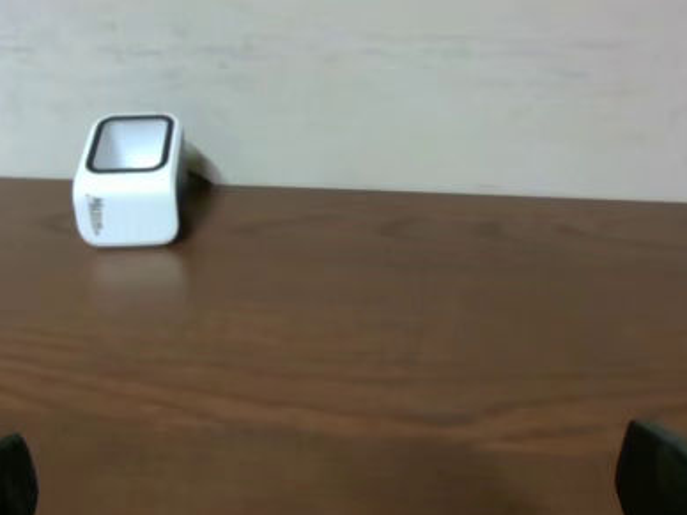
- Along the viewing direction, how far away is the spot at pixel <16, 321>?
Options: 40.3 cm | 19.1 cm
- 40.3 cm
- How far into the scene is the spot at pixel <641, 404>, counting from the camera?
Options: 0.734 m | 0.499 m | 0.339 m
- 0.339 m
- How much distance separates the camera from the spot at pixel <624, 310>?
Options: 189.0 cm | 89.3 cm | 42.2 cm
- 42.2 cm
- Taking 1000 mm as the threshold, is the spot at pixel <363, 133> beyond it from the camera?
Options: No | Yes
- No
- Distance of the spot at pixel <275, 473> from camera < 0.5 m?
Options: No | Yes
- Yes
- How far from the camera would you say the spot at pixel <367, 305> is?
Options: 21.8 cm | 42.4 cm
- 42.4 cm
